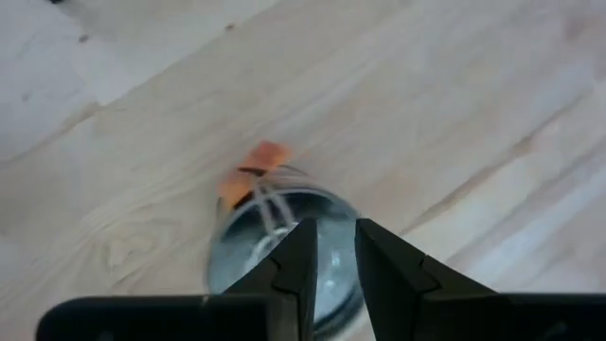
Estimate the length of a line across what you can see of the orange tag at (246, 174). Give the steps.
Actual size ≈ 5.4 cm
Edge pixels: (220, 197), (281, 145)
Apparent size = √((281 − 220)² + (197 − 145)²) = 80 px
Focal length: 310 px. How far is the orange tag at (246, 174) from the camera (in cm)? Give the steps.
Depth = focal length × actual size / apparent size = 310 × 5.4 / 80 = 20.9 cm
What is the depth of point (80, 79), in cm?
17.8
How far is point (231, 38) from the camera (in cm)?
19.4
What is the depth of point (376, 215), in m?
0.234
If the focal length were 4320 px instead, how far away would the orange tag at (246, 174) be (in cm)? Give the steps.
Depth = focal length × actual size / apparent size = 4320 × 5.4 / 80 = 291.6 cm
